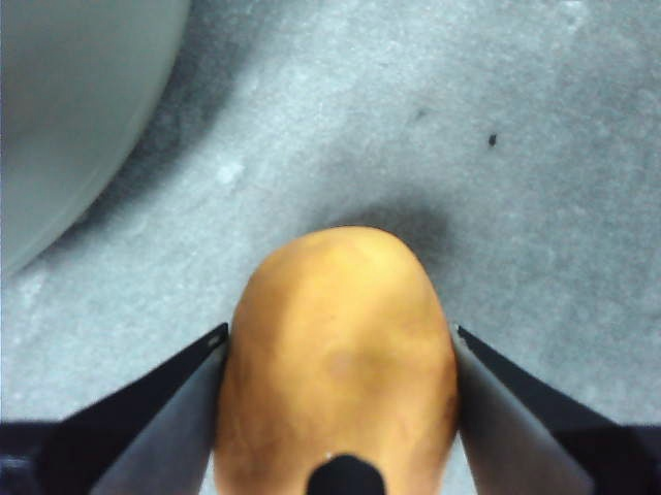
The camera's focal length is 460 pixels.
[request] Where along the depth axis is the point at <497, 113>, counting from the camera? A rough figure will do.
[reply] About 151 millimetres.
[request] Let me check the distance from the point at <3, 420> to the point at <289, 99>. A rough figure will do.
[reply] About 155 millimetres.
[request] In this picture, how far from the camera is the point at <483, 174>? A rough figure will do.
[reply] About 151 millimetres.
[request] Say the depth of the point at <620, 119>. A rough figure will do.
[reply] About 147 millimetres.
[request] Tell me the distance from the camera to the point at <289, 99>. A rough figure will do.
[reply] About 158 millimetres.
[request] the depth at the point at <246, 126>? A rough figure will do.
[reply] About 159 millimetres.
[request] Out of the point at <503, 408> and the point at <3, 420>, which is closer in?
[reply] The point at <503, 408>.
